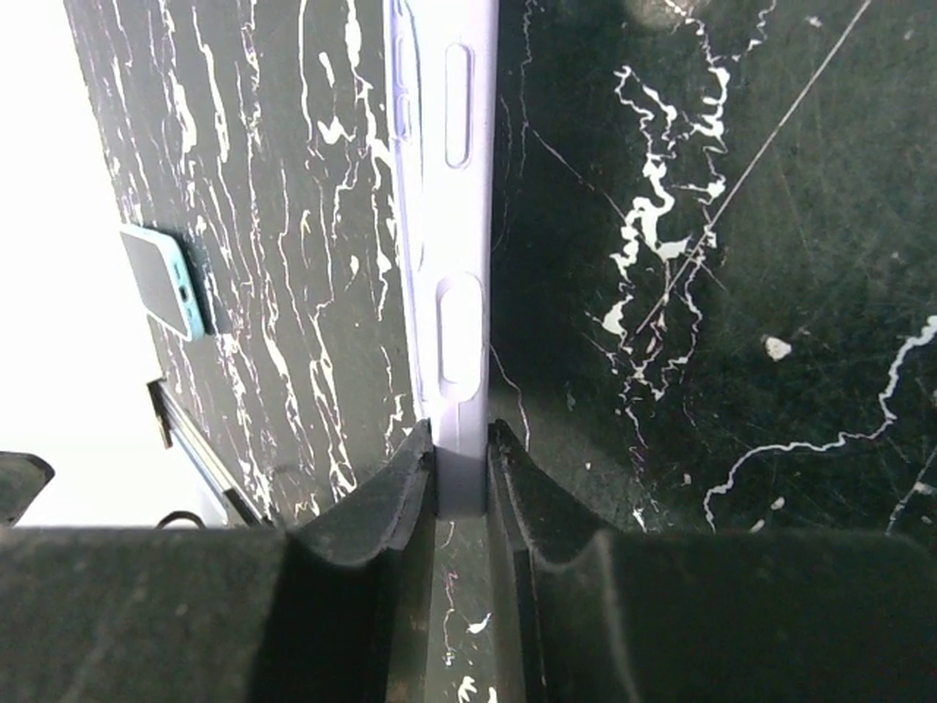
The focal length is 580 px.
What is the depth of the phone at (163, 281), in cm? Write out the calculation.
Physical span ≈ 8.1 cm
Endpoints: (146, 228), (181, 337)
Apparent span = sqrt((181 - 146)^2 + (337 - 228)^2) = 114 px
Depth = focal length * physical span / apparent span = 580 * 8.1 / 114 = 41.2 cm
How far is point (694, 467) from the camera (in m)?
0.130
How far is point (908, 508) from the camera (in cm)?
9.9
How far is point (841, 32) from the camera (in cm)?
8.6
